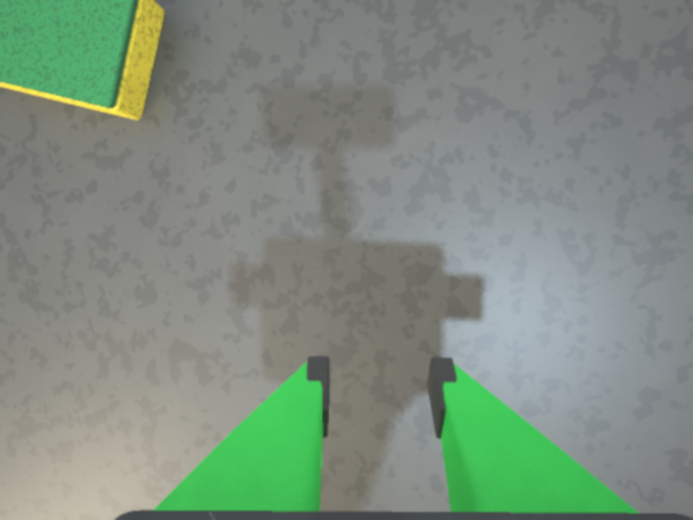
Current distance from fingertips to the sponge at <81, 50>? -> The Euclidean distance from the gripper fingertips to the sponge at <81, 50> is 10.1 inches.
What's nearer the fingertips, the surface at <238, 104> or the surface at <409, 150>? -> Among the surface at <238, 104> and the surface at <409, 150>, the end effector's fingertips are closer to the surface at <409, 150>.
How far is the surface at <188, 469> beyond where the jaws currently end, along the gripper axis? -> Along where the gripper points, the separation between its tips and the surface at <188, 469> is 3.5 inches.
